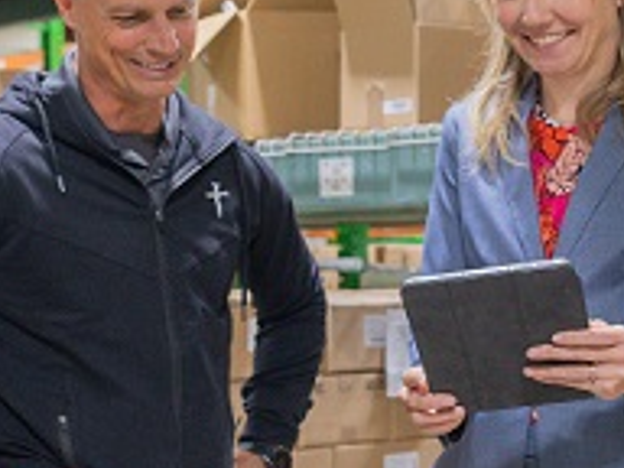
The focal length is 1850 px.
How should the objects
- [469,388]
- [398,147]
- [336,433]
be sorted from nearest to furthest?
[469,388]
[398,147]
[336,433]

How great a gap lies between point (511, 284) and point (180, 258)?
0.55 meters

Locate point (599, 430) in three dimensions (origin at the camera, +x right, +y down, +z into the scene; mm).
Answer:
(333, 227, 2120)

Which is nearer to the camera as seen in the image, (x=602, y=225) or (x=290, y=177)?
(x=602, y=225)

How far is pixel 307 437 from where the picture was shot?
14.6 ft

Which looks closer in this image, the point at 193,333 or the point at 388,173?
the point at 193,333

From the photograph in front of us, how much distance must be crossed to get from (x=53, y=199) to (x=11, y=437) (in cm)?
31

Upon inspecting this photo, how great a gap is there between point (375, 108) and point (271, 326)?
1.31 meters

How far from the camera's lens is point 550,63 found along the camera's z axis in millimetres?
2179

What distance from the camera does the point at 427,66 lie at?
384 centimetres

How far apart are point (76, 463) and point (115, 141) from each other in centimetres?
41

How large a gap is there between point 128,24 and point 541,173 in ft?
1.78

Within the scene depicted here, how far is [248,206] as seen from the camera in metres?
2.58

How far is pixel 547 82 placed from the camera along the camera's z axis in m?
2.27

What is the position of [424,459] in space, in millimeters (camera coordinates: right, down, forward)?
(287, 578, 4698)

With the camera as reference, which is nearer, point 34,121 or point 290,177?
point 34,121

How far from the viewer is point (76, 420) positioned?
234cm

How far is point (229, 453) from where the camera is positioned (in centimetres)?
250

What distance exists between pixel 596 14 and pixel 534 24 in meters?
0.08

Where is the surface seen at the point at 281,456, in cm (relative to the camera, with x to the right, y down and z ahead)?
(-5, 33, 271)

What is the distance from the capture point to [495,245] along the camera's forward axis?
2235 mm

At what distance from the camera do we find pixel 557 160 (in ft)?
7.39

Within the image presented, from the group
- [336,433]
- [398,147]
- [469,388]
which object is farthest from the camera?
[336,433]
